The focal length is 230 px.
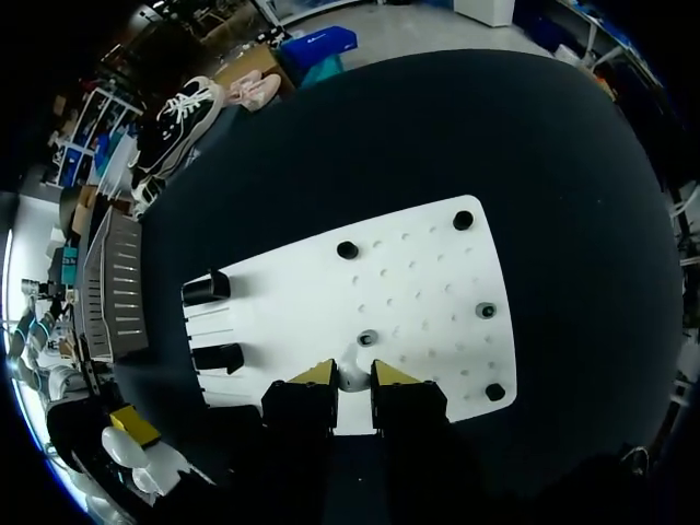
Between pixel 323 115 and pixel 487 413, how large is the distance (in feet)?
0.990

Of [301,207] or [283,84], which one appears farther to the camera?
[283,84]

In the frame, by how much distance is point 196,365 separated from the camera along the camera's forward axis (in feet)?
0.536

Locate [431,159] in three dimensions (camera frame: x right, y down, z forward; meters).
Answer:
(0.060, -0.091, 0.158)

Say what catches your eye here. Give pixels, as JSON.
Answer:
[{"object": "small white earbud", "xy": [350, 369]}]

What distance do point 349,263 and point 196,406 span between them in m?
0.267

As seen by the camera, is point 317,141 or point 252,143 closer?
point 317,141

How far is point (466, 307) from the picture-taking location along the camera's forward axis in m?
0.139

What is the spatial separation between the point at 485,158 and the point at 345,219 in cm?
12.6

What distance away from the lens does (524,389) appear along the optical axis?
0.413 ft

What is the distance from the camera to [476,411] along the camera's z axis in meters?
0.129

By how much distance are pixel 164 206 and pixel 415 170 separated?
34.8 cm

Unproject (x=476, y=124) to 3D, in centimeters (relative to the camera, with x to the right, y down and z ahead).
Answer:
(10.7, -13.2, 15.0)

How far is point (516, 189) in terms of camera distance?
0.458 feet

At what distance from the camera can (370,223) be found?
15.9cm

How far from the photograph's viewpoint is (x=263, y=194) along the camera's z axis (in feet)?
0.640

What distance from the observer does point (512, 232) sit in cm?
13.9

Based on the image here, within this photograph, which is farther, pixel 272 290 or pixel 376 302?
pixel 272 290
